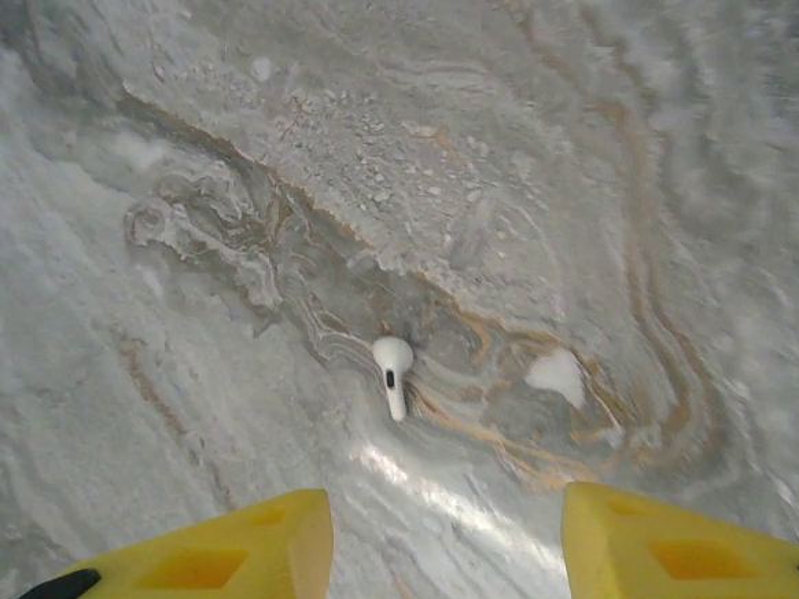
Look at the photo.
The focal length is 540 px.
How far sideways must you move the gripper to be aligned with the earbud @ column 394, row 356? 1.8 cm left.
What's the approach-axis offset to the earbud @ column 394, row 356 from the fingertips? Around 10.5 cm.
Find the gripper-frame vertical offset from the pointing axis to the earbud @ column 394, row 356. 3.0 cm down.
